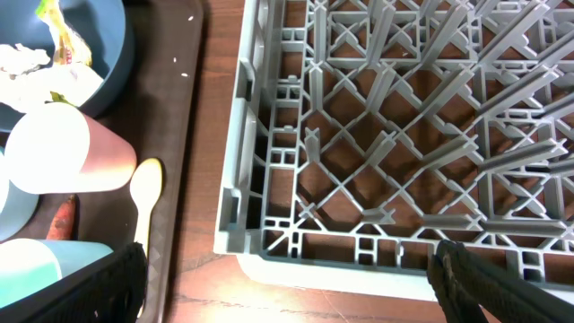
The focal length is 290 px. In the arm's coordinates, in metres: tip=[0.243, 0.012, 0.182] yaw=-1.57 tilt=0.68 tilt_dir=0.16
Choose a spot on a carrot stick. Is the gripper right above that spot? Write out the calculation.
Carrot stick: at (63, 222)
Where the gripper would land: (309, 244)
Gap right in the picture ~ -0.247 m
Gap up in the picture ~ 0.017 m
Picture right, in the arm's axes = (cos(yaw), sin(yaw)) = (cos(-1.57), sin(-1.57)) = (0.001, -1.000)
Picture up, in the arm's axes = (-sin(yaw), cos(yaw)) = (1.000, 0.001)
Move = gap right * picture right + gap up * picture up = -0.247 * (0.001, -1.000) + 0.017 * (1.000, 0.001) = (0.017, 0.247) m
New position = tip + move = (0.243, 0.012) + (0.017, 0.247) = (0.260, 0.259) m
Distance to move = sqrt(0.017**2 + 0.247**2) = 0.248 m
Lined up (within 0.02 m)? 0.248 >= 0.02, so no
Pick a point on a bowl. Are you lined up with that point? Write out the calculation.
Bowl: at (96, 17)
Where the gripper would land: (309, 244)
Gap right in the picture ~ -0.253 m
Gap up in the picture ~ 0.261 m
Picture right, in the arm's axes = (cos(yaw), sin(yaw)) = (cos(-1.57), sin(-1.57)) = (0.001, -1.000)
Picture up, in the arm's axes = (-sin(yaw), cos(yaw)) = (1.000, 0.001)
Move = gap right * picture right + gap up * picture up = -0.253 * (0.001, -1.000) + 0.261 * (1.000, 0.001) = (0.261, 0.253) m
New position = tip + move = (0.243, 0.012) + (0.261, 0.253) = (0.504, 0.265) m
Distance to move = sqrt(0.261**2 + 0.253**2) = 0.363 m
Lined up (within 0.02 m)? 0.363 >= 0.02, so no
